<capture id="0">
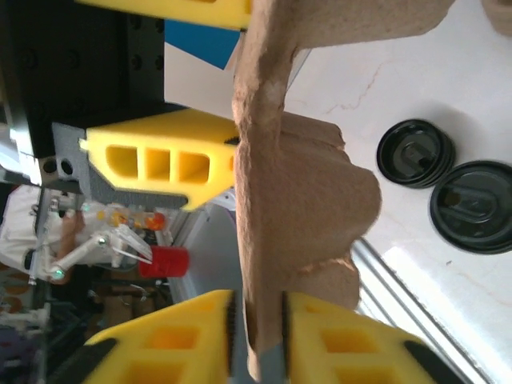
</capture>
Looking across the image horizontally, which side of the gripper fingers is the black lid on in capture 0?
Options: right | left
right
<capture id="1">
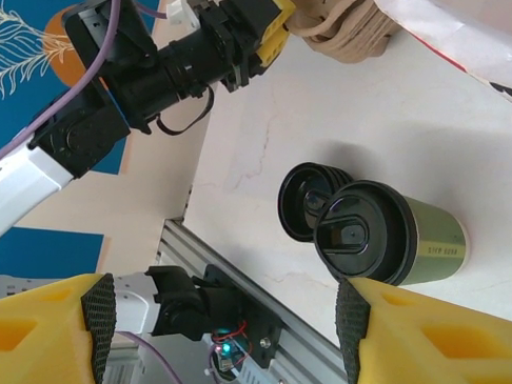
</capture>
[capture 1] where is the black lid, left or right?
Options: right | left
right
